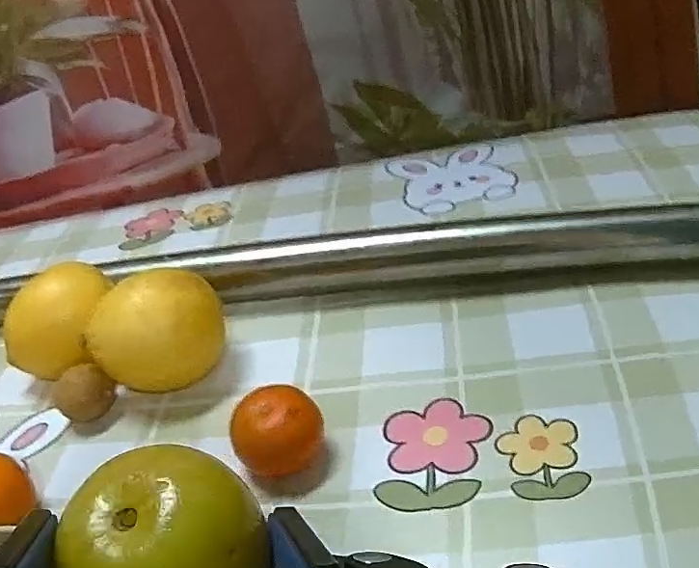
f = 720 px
The camera's distance to the spot at 334,23 comes out to 633 mm.
The actual distance between the spot at 584,345 and the spot at 217,284 is close to 179 mm.
As for the spot at 140,13 and the spot at 217,284, the farther away is the spot at 140,13.
The camera's distance to the spot at 393,483 comes out to 254 mm.
